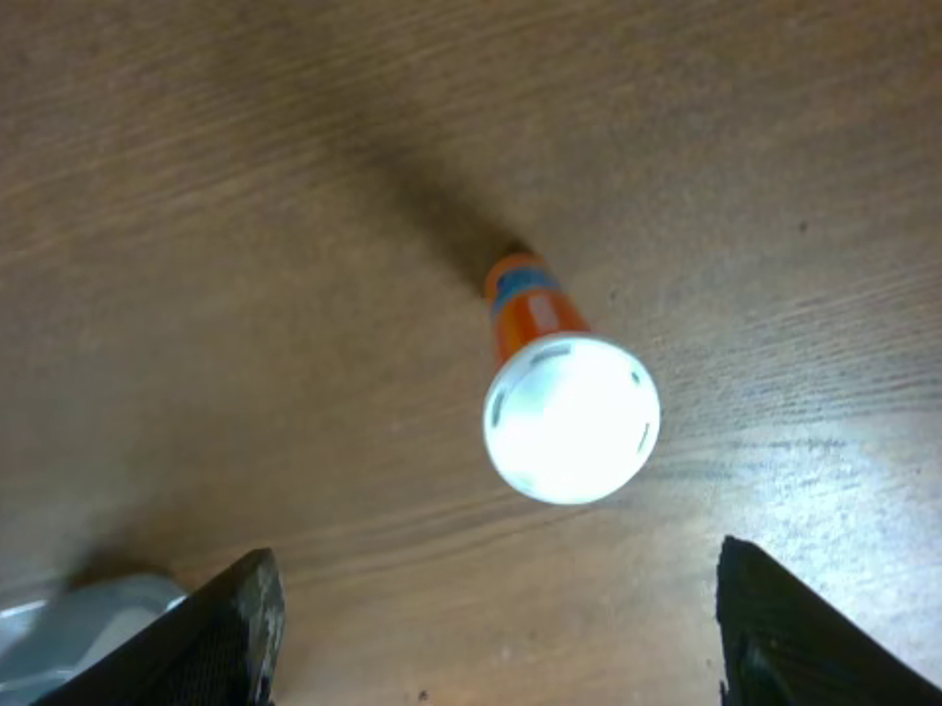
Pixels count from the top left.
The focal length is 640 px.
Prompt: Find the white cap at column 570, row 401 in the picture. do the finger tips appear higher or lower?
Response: The finger tips are lower in the picture.

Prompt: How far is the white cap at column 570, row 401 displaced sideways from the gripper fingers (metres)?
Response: Looks like 0.018 m right.

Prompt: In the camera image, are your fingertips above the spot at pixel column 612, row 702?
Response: Yes.

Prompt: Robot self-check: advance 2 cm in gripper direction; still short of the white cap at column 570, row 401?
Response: Yes.

